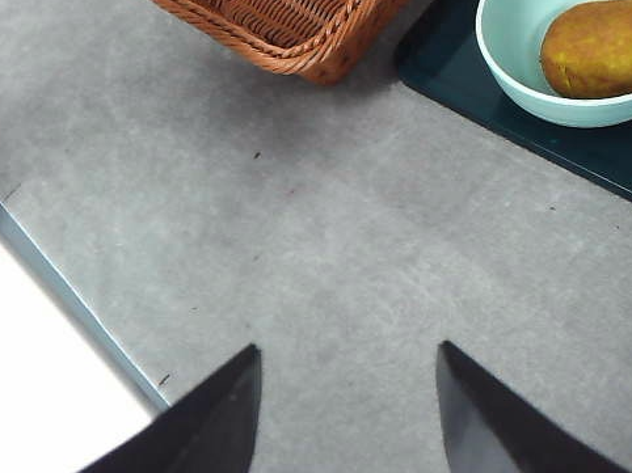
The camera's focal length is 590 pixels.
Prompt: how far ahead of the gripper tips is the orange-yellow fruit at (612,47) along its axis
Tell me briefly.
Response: Looks like 21.0 cm.

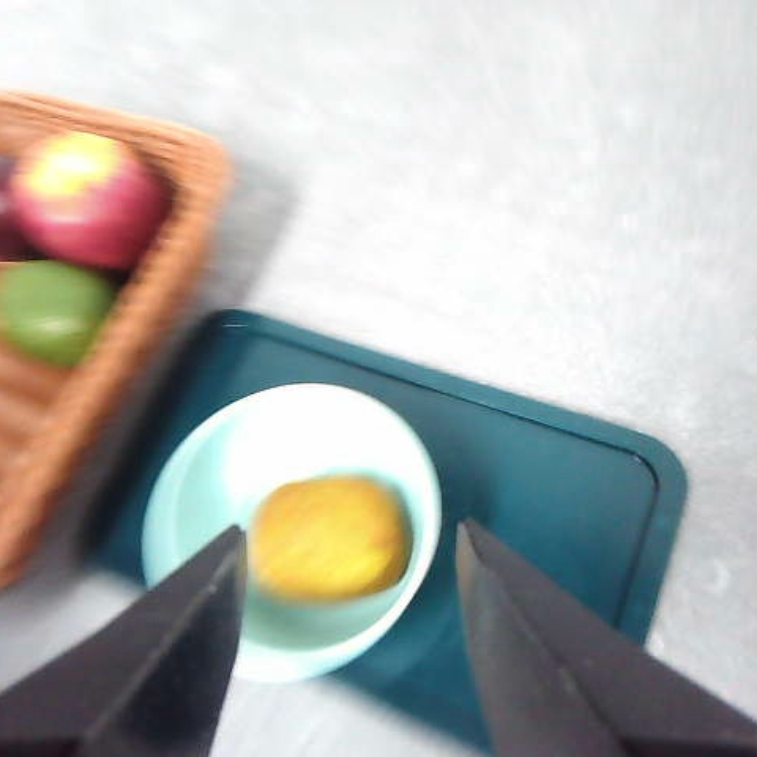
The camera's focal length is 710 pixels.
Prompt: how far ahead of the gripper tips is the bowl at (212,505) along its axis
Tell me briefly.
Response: Looks like 18.0 cm.

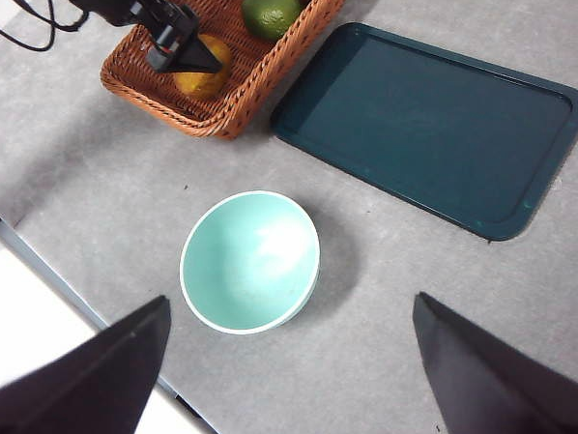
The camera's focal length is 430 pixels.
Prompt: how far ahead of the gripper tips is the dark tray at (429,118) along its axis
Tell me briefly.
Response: Looks like 31.6 cm.

